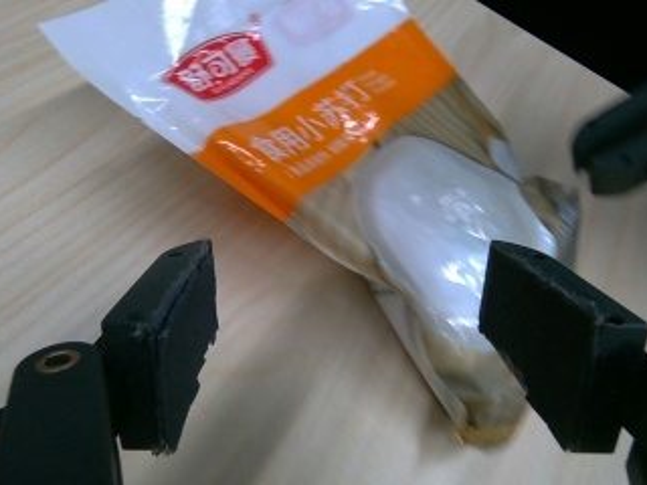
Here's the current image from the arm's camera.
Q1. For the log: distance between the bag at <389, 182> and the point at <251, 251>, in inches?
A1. 2

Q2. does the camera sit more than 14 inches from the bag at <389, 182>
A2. no

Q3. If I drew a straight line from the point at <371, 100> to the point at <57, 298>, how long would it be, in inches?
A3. 6

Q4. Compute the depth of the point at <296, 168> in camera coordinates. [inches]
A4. 6

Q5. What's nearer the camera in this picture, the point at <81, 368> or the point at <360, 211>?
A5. point at <81, 368>

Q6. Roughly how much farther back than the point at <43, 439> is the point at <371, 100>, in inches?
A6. 5

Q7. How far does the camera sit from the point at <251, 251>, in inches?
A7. 7

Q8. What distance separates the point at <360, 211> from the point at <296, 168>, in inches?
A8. 1

